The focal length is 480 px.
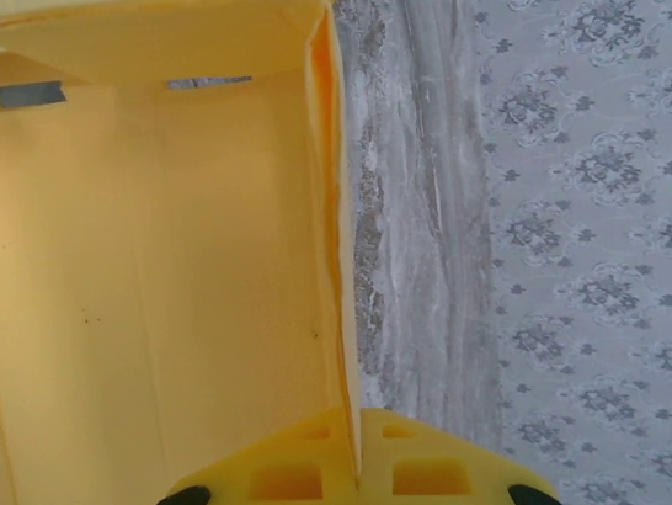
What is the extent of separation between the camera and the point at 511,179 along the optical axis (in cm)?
45.0

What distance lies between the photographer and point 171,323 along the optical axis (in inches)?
6.14

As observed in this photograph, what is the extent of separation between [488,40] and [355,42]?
0.723 ft

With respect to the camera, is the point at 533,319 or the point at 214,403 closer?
the point at 214,403

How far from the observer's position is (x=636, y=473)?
1.547 ft

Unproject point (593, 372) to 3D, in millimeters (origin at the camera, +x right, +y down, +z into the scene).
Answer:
(255, 119, 464)

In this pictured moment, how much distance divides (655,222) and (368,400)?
295 millimetres

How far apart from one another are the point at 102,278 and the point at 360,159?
0.16 m

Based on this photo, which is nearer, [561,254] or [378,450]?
[378,450]

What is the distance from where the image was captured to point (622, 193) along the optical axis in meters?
0.40

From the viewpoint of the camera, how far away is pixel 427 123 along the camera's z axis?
335mm

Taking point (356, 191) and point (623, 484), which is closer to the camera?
point (356, 191)

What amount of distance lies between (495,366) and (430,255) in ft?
0.65

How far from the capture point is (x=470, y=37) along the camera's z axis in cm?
39.4

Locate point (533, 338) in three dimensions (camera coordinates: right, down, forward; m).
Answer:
(0.204, 0.088, 0.488)

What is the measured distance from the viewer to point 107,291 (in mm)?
150

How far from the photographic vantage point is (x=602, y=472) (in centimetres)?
49.1
